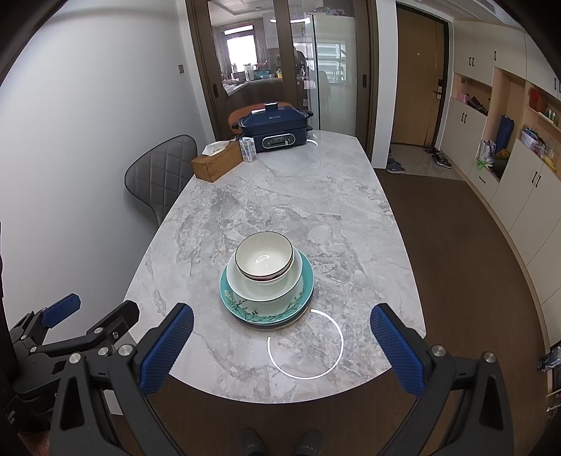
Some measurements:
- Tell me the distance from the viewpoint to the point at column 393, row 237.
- 0.562 meters.
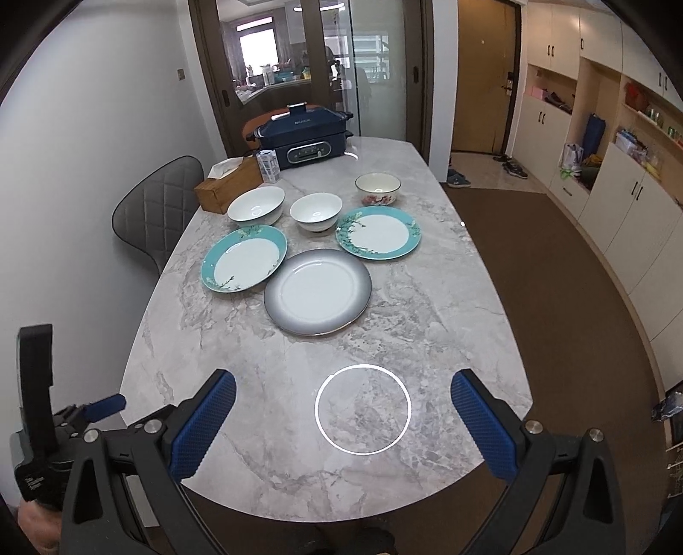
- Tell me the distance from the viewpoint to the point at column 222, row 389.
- 0.102 meters.
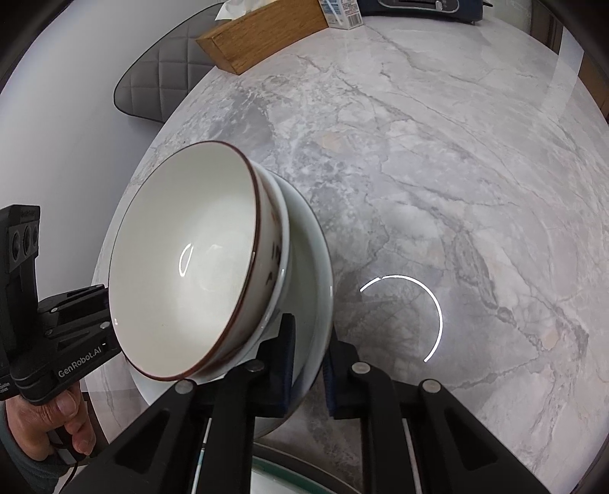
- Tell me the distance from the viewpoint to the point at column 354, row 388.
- 0.071 meters.
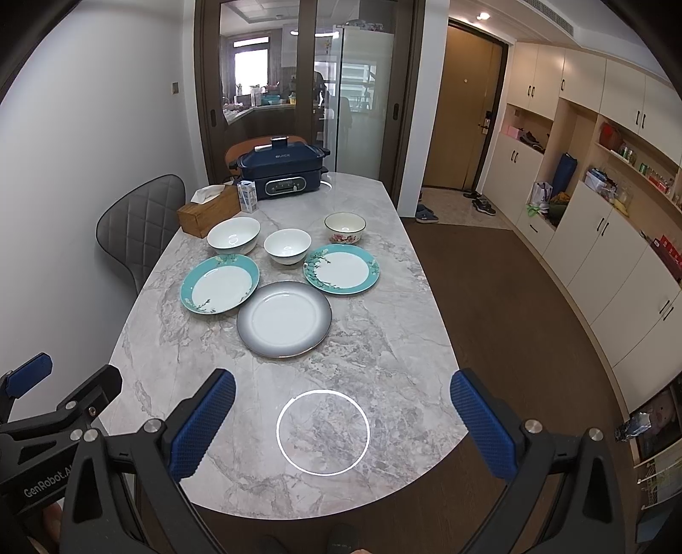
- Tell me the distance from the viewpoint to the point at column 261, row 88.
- 1.554 meters.
